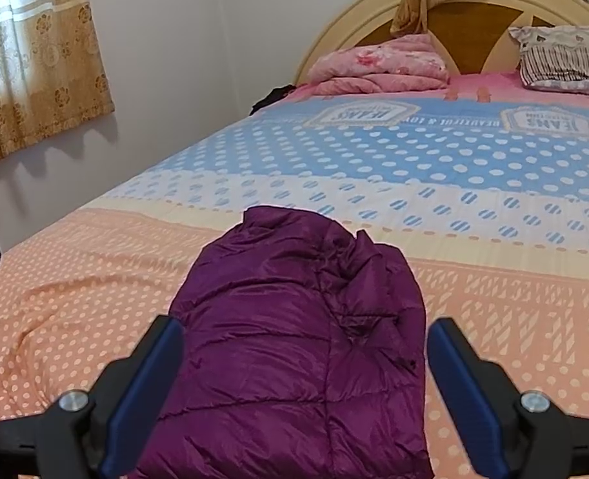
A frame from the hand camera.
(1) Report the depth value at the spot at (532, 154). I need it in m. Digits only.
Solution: 0.717
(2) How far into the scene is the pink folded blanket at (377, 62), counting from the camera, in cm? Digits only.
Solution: 141.1
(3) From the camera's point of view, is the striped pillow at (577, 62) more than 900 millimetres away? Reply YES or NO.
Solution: YES
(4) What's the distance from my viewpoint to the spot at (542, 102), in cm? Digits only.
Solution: 108.6
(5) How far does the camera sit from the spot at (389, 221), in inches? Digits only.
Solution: 22.7
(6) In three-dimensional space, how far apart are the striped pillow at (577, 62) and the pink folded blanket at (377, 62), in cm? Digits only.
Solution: 84.5
